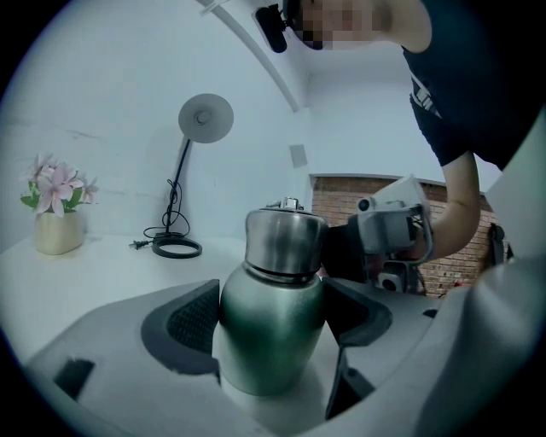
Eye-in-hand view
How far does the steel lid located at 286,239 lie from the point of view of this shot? Its depth is about 7.8 cm.
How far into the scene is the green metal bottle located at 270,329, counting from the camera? Depth: 6.7 cm.
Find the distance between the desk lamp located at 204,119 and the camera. 29.8 cm or so.
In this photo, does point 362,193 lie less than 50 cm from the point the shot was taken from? Nope.
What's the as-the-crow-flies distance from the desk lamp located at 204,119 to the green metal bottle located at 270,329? About 47.6 cm, straight-line.
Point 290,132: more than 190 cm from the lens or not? Nope.
